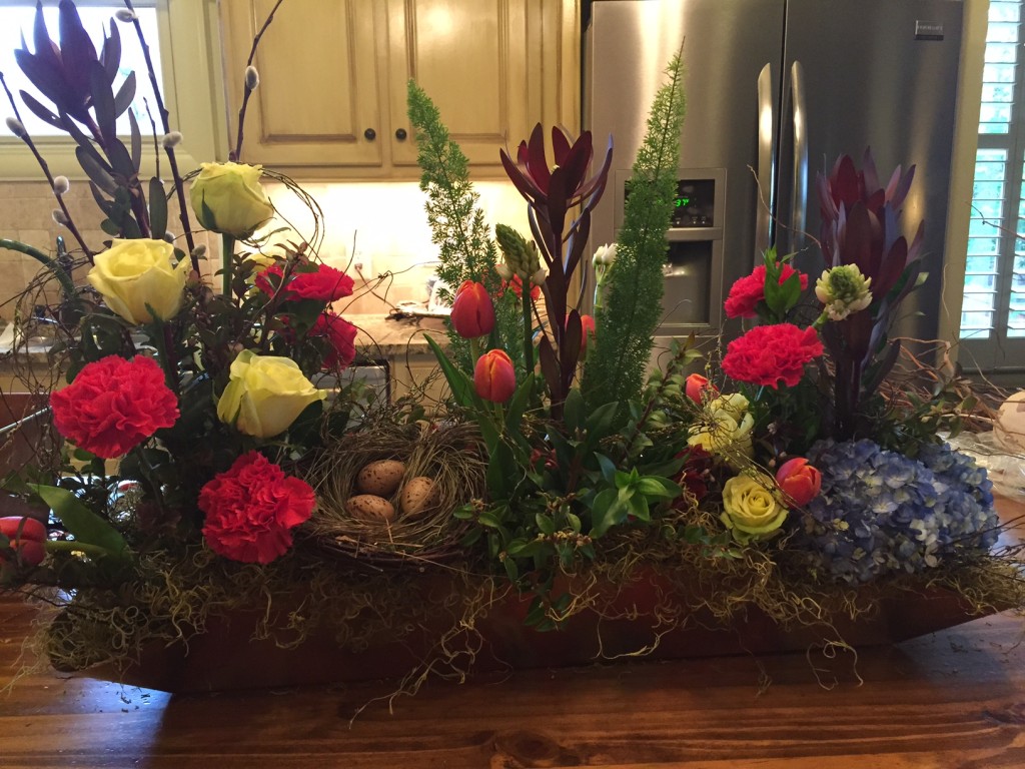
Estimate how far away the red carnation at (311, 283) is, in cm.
63.0
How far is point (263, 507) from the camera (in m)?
0.555
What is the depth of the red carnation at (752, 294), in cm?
67.0
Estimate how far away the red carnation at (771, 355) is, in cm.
66.5
